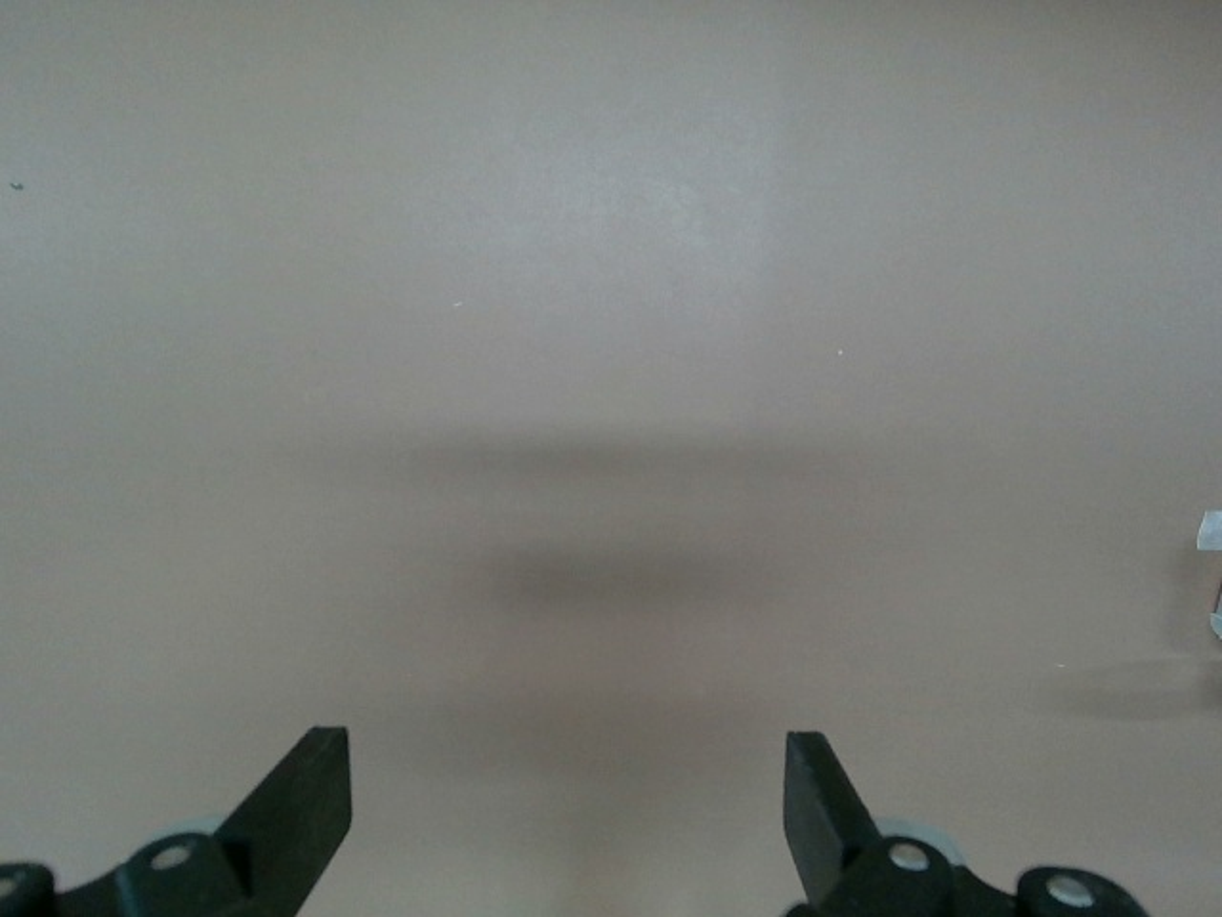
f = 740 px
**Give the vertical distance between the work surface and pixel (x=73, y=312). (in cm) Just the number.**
0.0

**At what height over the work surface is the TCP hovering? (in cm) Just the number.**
39.4

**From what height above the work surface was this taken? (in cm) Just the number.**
54.3

